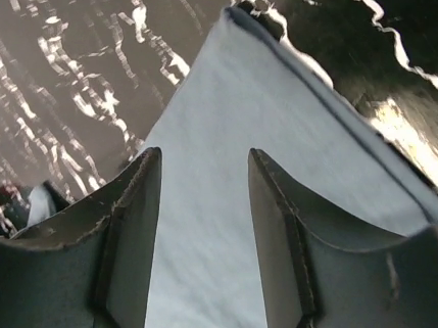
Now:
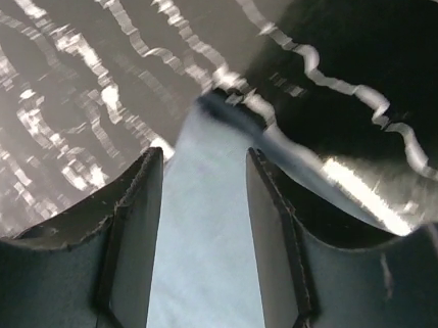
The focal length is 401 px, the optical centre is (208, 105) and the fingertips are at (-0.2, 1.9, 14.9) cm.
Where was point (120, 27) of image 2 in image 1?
out of view
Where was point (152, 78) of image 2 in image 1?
out of view
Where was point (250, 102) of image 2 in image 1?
[268, 16]
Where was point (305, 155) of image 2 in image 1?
[309, 62]
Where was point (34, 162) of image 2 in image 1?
[44, 93]
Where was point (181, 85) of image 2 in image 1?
[208, 3]
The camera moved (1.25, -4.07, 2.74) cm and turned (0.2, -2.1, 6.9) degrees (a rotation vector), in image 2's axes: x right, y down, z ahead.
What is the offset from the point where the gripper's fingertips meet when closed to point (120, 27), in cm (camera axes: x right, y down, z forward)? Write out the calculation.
In image 1: out of view, so can't triangulate
Depth ≈ 17.5 cm
Right of the camera = (x − centre x) × depth ÷ focal length = (120 − 208) × 17.5 ÷ 401 = -3.8 cm
Down from the camera = (y − centre y) × depth ÷ focal length = (27 − 105) × 17.5 ÷ 401 = -3.4 cm
From the fingertips = (right, down, depth) − fingertips = (-3.8, -3.4, 17.5) − (-0.2, 1.9, 14.9) = (-3.6, -5.3, 2.6) cm
Between the fingers? no
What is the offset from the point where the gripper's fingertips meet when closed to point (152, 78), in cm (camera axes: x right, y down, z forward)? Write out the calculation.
In image 1: out of view, so can't triangulate
Depth ≈ 17.7 cm
Right of the camera = (x − centre x) × depth ÷ focal length = (152 − 208) × 17.7 ÷ 401 = -2.5 cm
Down from the camera = (y − centre y) × depth ÷ focal length = (78 − 105) × 17.7 ÷ 401 = -1.2 cm
From the fingertips = (right, down, depth) − fingertips = (-2.5, -1.2, 17.7) − (-0.2, 1.9, 14.9) = (-2.3, -3.1, 2.8) cm
Between the fingers? no
